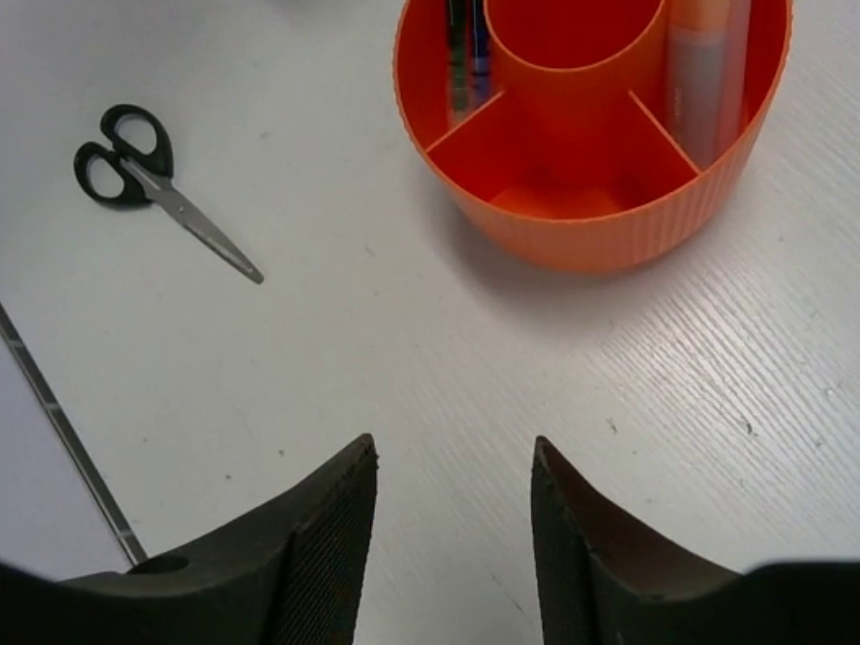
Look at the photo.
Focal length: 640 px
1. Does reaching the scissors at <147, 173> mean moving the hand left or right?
Left
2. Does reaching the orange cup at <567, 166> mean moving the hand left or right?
Right
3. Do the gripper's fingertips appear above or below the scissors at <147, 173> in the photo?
Below
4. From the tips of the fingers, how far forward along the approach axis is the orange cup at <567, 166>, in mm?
About 175 millimetres
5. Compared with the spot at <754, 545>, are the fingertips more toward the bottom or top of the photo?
Top
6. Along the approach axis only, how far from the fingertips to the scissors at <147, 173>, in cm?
About 26.2 centimetres
